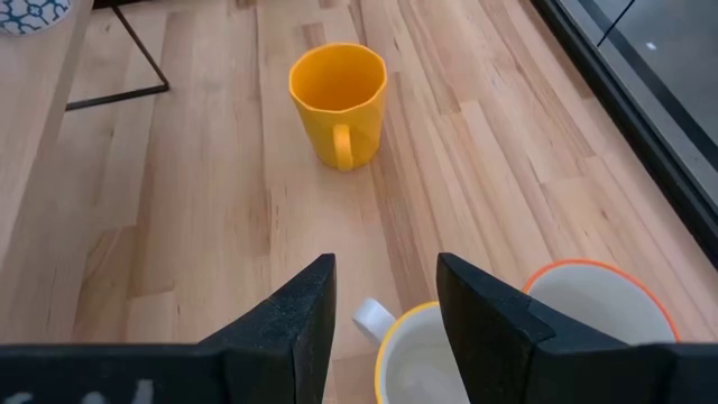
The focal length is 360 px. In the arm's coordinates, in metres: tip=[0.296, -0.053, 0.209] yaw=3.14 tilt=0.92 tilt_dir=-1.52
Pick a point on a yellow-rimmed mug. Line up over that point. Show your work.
Yellow-rimmed mug: pixel (421, 365)
Where the gripper would land: (389, 343)
Gap right in the picture ≈ 0.026 m
Gap up in the picture ≈ 0.003 m
Picture right, in the arm's axes = (cos(yaw), sin(yaw)) = (cos(3.14), sin(3.14)) = (-1.000, 0.002)
Picture up, in the arm's axes = (-sin(yaw), cos(yaw)) = (-0.002, -1.000)
Move = gap right × picture right + gap up × picture up = 0.026 × (-1.000, 0.002) + 0.003 × (-0.002, -1.000) = (-0.026, -0.003) m
New position = tip + move = (0.296, -0.053) + (-0.026, -0.003) = (0.270, -0.056) m
Distance to move = √((-0.026)² + (-0.003)²) = 0.026 m
Lined up before the move (within 0.02 m)? 0.026 ≥ 0.02, so no
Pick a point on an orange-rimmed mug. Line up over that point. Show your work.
Orange-rimmed mug: pixel (600, 309)
Where the gripper would land: (389, 343)
Gap right in the picture ≈ 0.138 m
Gap up in the picture ≈ 0.024 m
Picture right, in the arm's axes = (cos(yaw), sin(yaw)) = (cos(3.14), sin(3.14)) = (-1.000, 0.002)
Picture up, in the arm's axes = (-sin(yaw), cos(yaw)) = (-0.002, -1.000)
Move = gap right × picture right + gap up × picture up = 0.138 × (-1.000, 0.002) + 0.024 × (-0.002, -1.000) = (-0.138, -0.024) m
New position = tip + move = (0.296, -0.053) + (-0.138, -0.024) = (0.158, -0.077) m
Distance to move = √((-0.138)² + (-0.024)²) = 0.140 m
Lined up before the move (within 0.02 m)? 0.140 ≥ 0.02, so no
